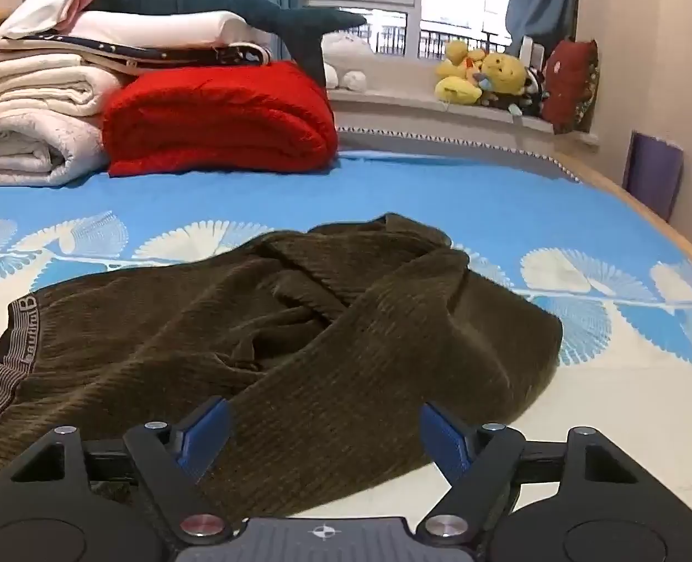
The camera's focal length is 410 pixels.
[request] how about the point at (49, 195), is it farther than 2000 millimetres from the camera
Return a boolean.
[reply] false
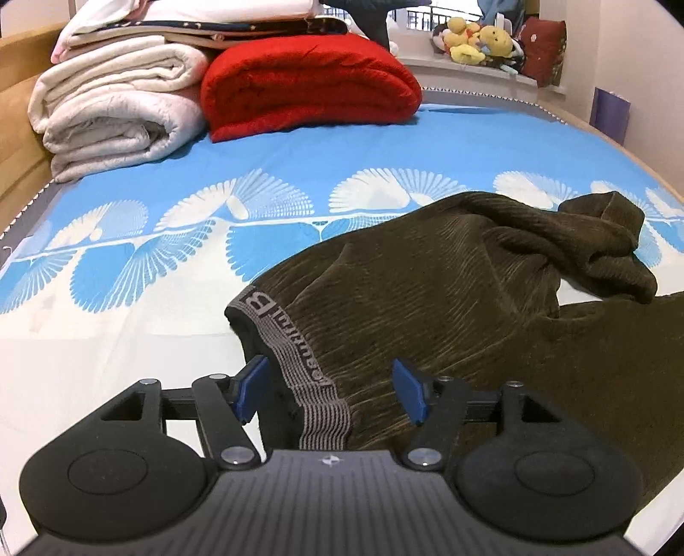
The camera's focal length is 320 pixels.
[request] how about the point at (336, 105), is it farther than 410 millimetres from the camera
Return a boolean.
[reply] true
